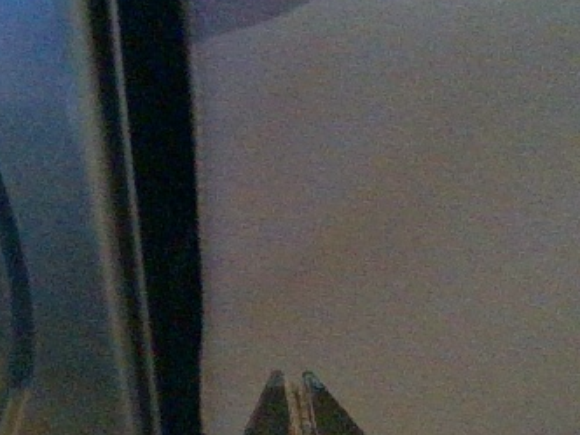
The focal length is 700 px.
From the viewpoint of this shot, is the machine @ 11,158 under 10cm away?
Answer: nope
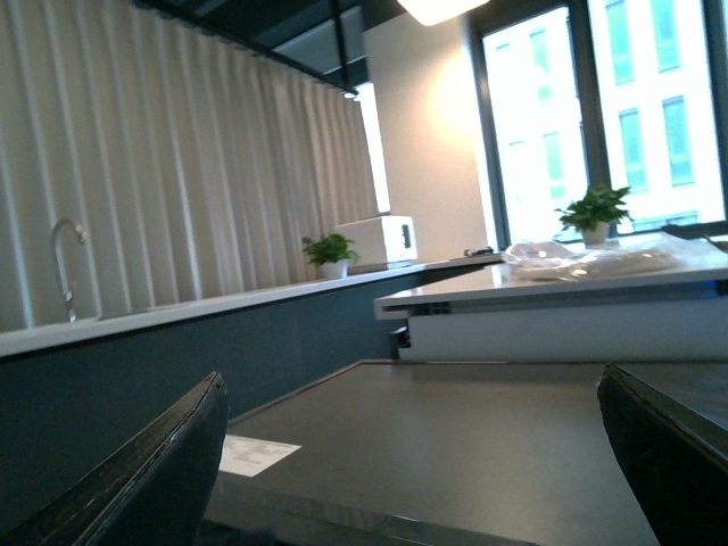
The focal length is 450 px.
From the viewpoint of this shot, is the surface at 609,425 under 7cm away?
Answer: nope
